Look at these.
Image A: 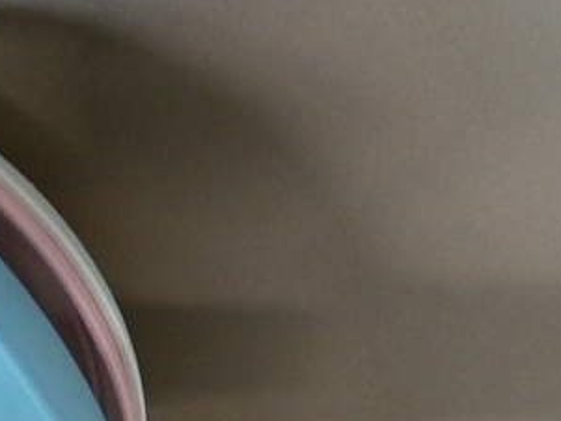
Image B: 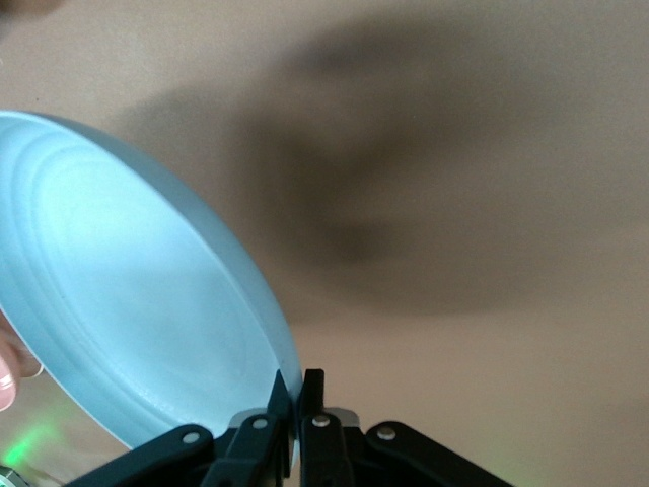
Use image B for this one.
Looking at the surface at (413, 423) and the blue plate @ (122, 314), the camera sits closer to the blue plate @ (122, 314).
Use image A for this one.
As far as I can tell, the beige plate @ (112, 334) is 0.165 m from the camera.
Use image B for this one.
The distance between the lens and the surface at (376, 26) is 0.203 m.
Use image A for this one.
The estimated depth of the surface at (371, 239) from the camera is 0.194 m.
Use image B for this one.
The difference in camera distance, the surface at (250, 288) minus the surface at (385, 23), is -0.066 m.
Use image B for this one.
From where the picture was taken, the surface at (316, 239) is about 0.290 m away.
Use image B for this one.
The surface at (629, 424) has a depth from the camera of 0.304 m.
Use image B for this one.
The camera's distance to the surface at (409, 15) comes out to 0.197 m.
